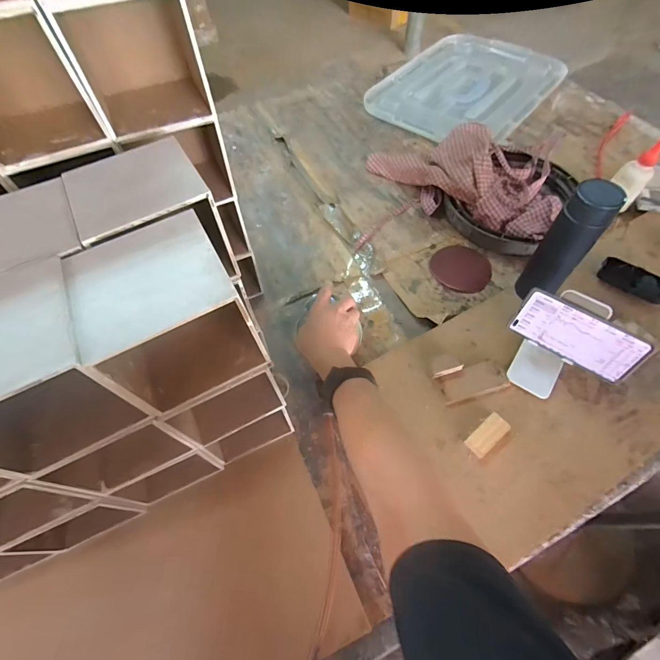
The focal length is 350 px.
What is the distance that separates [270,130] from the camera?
0.953 m

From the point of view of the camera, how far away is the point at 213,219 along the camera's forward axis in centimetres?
32.9

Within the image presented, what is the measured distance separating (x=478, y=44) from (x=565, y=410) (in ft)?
4.183

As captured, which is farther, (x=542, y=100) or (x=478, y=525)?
(x=542, y=100)

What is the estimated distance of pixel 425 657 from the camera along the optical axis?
18.7 cm

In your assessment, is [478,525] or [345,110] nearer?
[478,525]

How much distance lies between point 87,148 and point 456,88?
3.523ft

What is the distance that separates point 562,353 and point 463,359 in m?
0.137

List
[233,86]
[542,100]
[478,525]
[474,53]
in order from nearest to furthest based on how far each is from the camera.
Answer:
[478,525], [542,100], [474,53], [233,86]

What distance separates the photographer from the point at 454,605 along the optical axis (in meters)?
0.197

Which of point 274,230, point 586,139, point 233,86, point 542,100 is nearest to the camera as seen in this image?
point 274,230

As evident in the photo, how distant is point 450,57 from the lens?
1166 millimetres

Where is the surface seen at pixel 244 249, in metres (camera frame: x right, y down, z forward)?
(-0.140, -0.131, 0.580)

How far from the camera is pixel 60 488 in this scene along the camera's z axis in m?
0.332

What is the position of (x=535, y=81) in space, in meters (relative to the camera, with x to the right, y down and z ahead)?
(0.612, -0.739, 1.051)

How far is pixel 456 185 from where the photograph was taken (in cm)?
71.1

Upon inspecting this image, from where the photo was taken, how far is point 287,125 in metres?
0.954

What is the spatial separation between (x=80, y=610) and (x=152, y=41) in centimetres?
68.0

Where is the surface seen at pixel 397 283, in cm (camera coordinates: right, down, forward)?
(13.0, -8.9, 67.7)

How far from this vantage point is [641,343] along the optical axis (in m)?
0.469

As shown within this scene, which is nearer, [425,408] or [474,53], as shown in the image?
[425,408]

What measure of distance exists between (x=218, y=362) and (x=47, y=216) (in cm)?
19.7

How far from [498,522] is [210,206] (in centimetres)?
49.6
